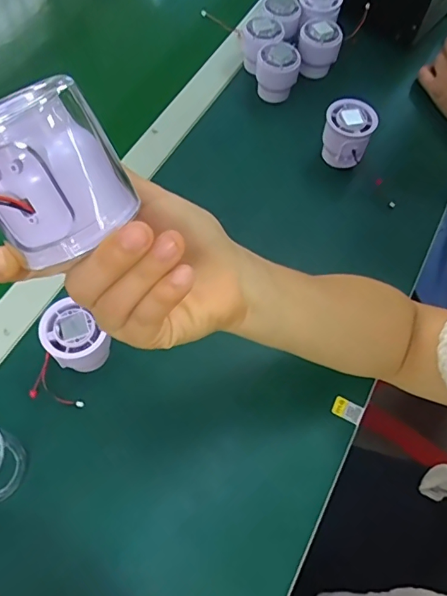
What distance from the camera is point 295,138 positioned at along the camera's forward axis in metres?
0.564

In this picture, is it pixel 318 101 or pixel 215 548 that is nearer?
pixel 215 548

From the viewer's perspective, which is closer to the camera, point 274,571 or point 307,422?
point 274,571

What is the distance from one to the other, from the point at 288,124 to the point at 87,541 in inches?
19.10

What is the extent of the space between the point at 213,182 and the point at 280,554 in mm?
394

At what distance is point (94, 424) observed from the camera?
401mm

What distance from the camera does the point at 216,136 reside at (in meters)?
0.563

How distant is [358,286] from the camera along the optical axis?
0.359 m

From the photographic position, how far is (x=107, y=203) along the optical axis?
20.0 cm

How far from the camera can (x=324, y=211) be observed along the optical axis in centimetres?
55.6

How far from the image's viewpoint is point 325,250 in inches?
22.22

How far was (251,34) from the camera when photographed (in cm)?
56.3

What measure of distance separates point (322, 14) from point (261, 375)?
460mm

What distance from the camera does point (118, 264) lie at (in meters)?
0.185

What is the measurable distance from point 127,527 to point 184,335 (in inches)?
8.96

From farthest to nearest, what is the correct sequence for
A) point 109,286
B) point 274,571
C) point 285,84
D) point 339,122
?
point 285,84
point 339,122
point 274,571
point 109,286

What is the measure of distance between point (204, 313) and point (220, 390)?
0.185 metres

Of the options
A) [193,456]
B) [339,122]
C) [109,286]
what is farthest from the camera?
[339,122]

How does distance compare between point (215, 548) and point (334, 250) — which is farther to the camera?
point (334, 250)

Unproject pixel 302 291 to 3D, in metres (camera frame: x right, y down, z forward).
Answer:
(0.052, -0.004, 0.308)

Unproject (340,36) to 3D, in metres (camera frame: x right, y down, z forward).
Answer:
(0.141, -0.314, 0.571)

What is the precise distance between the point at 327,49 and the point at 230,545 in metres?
0.540

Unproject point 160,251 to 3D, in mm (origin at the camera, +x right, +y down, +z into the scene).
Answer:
(-25, -18, 186)
